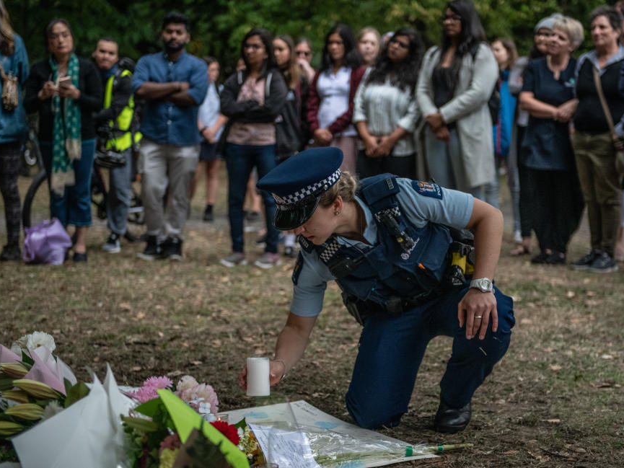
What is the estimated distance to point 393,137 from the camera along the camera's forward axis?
7173 millimetres

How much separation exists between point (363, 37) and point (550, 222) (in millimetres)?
2466

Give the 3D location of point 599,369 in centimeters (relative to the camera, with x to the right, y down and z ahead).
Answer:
(154, 73, 446)

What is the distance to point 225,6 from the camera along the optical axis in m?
19.2

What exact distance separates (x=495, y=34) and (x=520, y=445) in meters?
16.9

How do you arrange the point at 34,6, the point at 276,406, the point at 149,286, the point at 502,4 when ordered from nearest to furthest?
the point at 276,406, the point at 149,286, the point at 34,6, the point at 502,4

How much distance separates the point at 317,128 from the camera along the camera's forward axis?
768 cm

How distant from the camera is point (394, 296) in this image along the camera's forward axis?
3475 millimetres

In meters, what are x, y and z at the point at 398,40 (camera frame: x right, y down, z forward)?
(0.74, -1.67, 7.12)

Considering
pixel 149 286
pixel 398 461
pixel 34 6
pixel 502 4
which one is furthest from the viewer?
pixel 502 4

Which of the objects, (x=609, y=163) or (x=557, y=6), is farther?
(x=557, y=6)

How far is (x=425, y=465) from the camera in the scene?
10.4 feet

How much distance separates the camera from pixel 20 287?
6.04 m

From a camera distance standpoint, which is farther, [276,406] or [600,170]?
[600,170]

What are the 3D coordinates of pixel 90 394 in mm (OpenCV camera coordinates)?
(-625, 452, 2329)

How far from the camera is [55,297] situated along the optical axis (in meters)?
5.81

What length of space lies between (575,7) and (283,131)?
48.0 feet

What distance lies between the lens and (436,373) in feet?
14.5

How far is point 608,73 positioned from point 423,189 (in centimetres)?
431

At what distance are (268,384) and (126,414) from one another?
1.87 ft

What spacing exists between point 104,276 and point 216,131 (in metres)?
3.90

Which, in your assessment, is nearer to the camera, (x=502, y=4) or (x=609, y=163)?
(x=609, y=163)

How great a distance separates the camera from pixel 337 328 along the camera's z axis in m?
5.35
